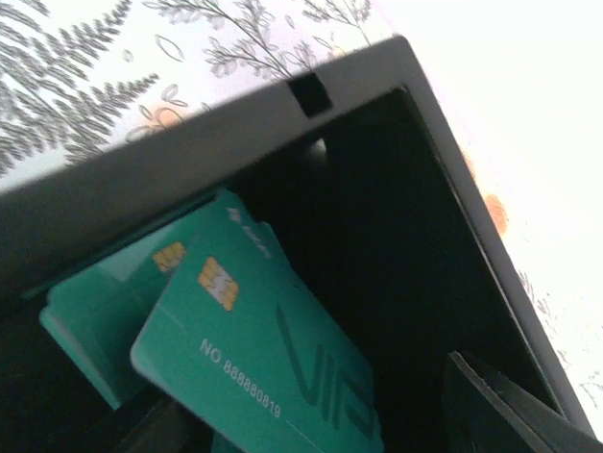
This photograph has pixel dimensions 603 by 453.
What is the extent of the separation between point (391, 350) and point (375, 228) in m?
0.046

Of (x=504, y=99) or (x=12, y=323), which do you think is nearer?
(x=12, y=323)

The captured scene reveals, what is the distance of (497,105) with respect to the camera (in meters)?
0.228

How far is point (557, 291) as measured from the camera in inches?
10.88

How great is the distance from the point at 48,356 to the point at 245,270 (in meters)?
0.055

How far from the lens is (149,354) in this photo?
72mm

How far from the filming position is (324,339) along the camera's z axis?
12.3 centimetres

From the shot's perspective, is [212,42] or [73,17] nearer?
[73,17]

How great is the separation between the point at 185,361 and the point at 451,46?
0.212 metres

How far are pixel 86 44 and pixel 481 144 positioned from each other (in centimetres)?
21.6

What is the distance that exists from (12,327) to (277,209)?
0.074 metres

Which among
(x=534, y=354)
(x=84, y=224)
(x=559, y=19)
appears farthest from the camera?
(x=559, y=19)

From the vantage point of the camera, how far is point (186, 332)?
3.12 inches

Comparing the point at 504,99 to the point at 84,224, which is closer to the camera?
the point at 84,224

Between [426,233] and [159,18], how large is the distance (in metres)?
0.117

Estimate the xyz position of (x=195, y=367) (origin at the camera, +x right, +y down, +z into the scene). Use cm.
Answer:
(-2.1, 2.8, 8.4)

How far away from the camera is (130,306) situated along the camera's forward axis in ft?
0.329

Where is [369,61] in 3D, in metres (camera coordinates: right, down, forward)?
(0.013, -0.032, 0.079)

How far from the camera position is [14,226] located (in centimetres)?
4.3

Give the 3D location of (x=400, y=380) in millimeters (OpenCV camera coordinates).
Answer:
(34, 52, 136)

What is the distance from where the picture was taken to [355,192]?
0.360 ft

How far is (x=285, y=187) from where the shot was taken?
12.3 cm

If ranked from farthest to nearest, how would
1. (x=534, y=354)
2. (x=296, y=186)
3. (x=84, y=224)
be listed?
(x=296, y=186) > (x=534, y=354) > (x=84, y=224)
